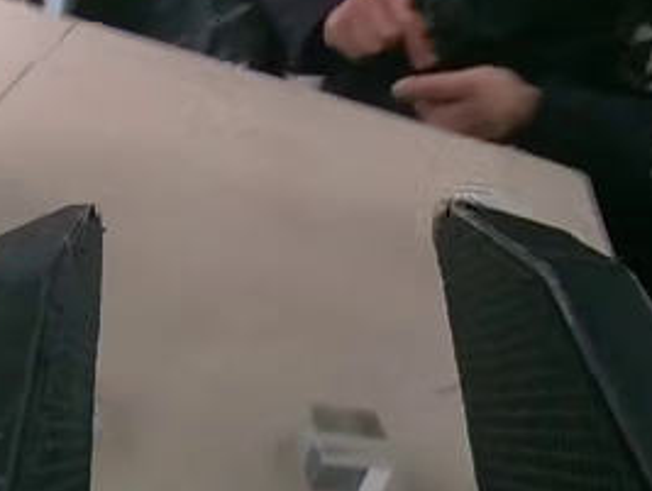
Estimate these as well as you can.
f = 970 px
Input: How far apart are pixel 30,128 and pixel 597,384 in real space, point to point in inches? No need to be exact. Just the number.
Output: 20
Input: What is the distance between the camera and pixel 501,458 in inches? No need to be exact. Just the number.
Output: 3
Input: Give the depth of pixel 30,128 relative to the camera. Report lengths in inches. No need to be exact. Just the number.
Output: 21
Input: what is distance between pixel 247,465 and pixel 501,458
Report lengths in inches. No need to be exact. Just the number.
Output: 12
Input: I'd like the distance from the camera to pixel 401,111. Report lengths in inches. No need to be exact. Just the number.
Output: 34
